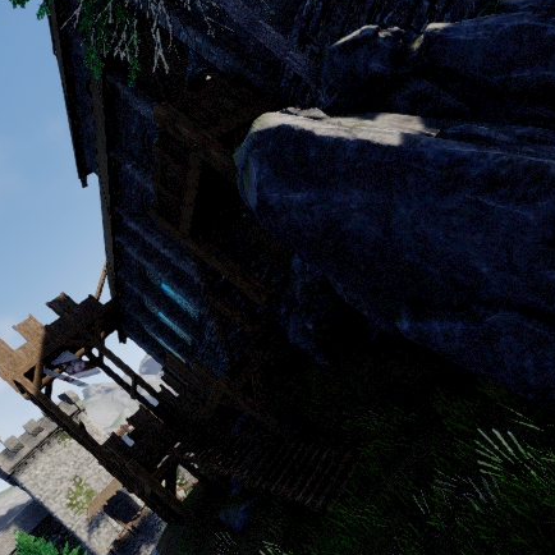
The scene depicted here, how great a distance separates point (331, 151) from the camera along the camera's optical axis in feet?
16.0

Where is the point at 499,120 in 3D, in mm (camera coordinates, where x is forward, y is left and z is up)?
(5322, -2797, 1948)

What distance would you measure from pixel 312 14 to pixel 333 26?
57 cm

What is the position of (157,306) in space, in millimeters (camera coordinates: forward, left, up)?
(21753, 6354, -1608)

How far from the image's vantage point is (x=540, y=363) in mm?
5037

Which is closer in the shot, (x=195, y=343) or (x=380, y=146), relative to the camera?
(x=380, y=146)

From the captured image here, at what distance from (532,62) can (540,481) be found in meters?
5.00

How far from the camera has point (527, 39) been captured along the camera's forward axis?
16.0 ft

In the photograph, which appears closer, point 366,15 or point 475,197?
point 475,197

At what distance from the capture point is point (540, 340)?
4.84 m

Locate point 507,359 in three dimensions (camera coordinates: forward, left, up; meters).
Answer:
(5.36, -3.07, -1.12)

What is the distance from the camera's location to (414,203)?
4.50m

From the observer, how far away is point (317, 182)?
5084 mm

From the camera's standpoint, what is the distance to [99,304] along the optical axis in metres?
24.1

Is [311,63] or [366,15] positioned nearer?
[311,63]

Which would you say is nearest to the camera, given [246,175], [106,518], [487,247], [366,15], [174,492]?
[487,247]

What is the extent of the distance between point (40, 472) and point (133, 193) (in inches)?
1758

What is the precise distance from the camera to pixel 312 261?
742 centimetres

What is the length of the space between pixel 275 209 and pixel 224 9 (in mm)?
3870

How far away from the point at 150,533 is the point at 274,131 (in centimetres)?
5409

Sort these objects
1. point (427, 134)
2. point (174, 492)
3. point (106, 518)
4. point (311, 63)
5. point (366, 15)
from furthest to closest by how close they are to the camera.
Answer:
1. point (106, 518)
2. point (174, 492)
3. point (366, 15)
4. point (311, 63)
5. point (427, 134)

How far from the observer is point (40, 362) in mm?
21395

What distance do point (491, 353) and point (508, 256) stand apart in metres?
1.75
